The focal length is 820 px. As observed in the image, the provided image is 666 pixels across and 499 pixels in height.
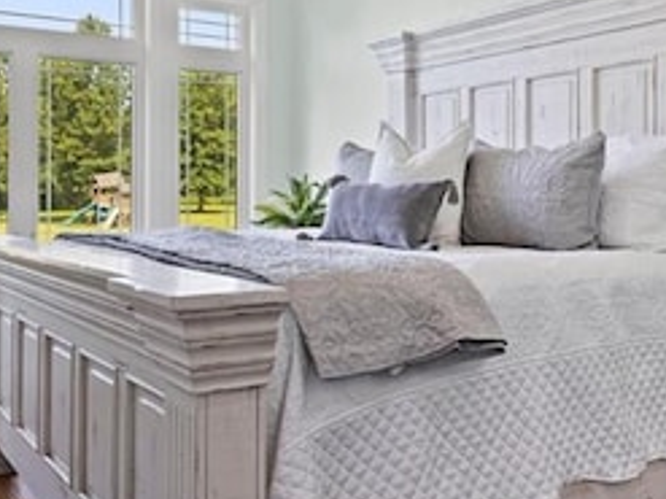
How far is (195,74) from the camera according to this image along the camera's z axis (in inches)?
194

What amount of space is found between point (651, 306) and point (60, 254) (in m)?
1.59

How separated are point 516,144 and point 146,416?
245 cm

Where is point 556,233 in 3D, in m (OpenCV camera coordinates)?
(0.70, -0.06, 2.61)

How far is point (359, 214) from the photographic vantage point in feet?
9.03

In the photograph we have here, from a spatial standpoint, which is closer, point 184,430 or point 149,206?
point 184,430

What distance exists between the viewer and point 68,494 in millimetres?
2072

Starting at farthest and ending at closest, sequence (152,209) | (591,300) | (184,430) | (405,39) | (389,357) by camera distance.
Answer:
(152,209) → (405,39) → (591,300) → (389,357) → (184,430)

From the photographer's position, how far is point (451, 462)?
179cm

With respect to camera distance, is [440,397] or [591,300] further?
[591,300]

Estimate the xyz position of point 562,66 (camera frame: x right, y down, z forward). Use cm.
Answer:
(93, -76, 338)

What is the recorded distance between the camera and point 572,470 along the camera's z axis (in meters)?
2.03

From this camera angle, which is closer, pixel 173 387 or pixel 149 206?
pixel 173 387

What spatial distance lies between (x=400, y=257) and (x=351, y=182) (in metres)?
1.16

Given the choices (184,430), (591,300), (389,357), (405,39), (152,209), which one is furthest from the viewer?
(152,209)

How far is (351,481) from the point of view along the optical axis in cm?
162

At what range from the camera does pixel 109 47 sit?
4.53m

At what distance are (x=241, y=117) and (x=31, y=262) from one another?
3.15 m

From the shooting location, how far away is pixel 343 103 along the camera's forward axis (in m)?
4.79

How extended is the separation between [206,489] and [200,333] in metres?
0.26

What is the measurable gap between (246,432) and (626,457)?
1.21 meters

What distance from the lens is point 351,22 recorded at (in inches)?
187

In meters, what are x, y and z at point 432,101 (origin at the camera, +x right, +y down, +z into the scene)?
(0.48, -0.74, 4.02)
